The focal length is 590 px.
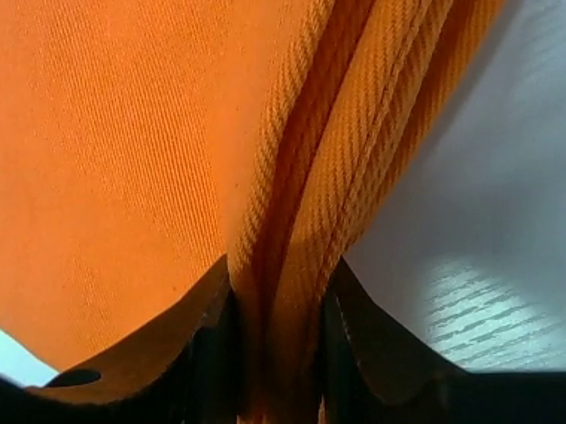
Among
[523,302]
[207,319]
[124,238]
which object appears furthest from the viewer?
[124,238]

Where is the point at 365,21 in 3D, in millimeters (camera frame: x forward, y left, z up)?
(102, -15, 34)

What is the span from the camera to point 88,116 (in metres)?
0.174

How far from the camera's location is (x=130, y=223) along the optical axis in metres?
0.175

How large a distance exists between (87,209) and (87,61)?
4.6cm

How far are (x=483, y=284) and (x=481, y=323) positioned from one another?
0.036 feet

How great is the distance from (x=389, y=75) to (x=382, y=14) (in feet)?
0.034

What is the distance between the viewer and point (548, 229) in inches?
5.30

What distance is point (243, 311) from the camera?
103mm

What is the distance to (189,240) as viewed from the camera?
161 millimetres

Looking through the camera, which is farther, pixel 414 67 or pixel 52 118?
pixel 52 118

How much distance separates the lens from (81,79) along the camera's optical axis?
0.567ft

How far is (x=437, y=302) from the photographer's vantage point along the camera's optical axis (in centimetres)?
15.6

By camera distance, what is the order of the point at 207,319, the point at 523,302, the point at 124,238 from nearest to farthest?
the point at 207,319 < the point at 523,302 < the point at 124,238

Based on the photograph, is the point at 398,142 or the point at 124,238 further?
the point at 124,238

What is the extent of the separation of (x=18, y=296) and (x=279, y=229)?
14.7 centimetres

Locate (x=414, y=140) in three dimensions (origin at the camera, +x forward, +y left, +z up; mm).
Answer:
(125, -28, 15)

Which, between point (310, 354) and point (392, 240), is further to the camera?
point (392, 240)

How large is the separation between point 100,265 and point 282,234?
0.095m

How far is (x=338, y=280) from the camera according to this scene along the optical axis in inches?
4.63

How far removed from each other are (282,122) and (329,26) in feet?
0.063

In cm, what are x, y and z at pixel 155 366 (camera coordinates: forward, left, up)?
(7.8, 1.7, -2.0)

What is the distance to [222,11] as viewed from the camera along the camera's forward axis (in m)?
0.139
